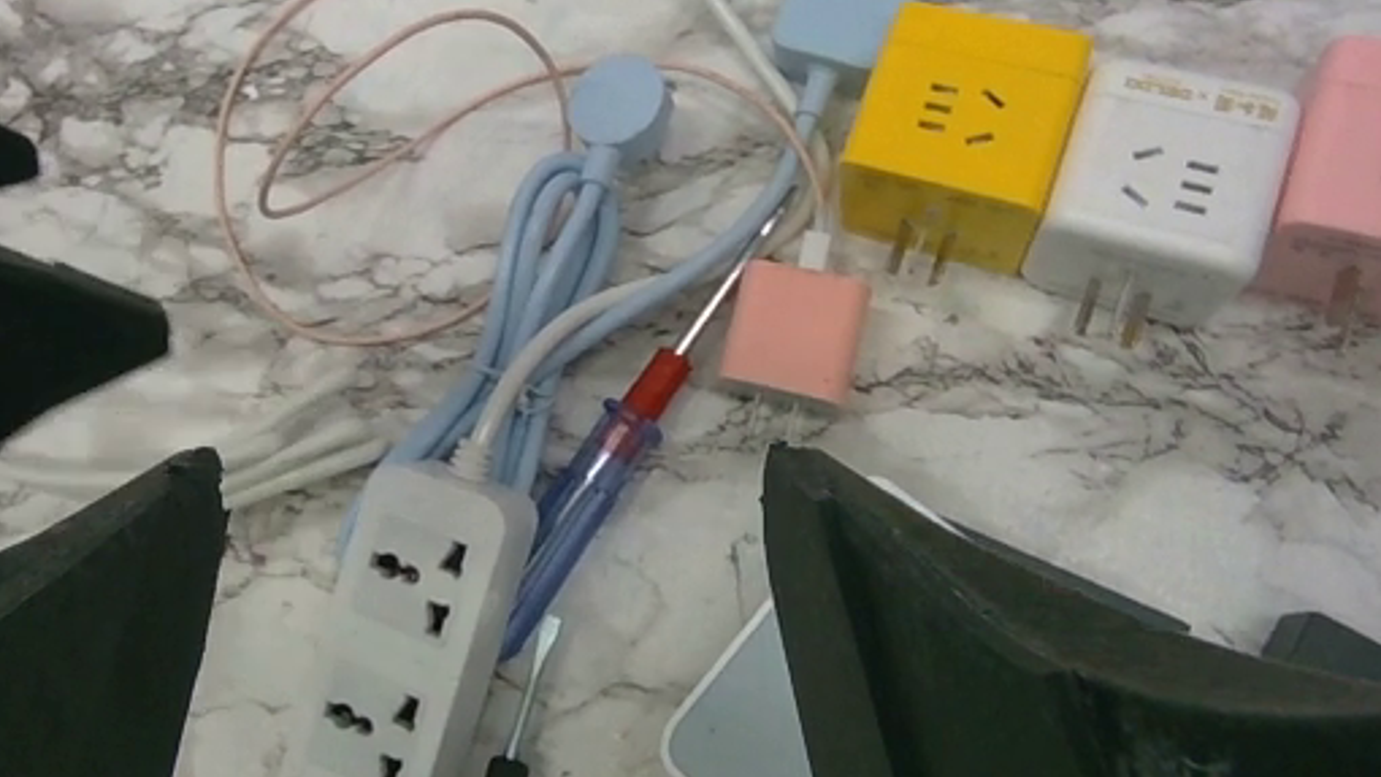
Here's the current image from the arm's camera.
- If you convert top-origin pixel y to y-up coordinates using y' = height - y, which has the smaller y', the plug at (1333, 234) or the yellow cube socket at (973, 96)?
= the plug
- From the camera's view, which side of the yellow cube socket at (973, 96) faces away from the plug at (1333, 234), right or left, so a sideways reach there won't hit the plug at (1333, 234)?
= left
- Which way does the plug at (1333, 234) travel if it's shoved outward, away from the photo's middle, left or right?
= right
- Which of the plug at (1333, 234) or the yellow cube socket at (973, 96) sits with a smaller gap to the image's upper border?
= the yellow cube socket
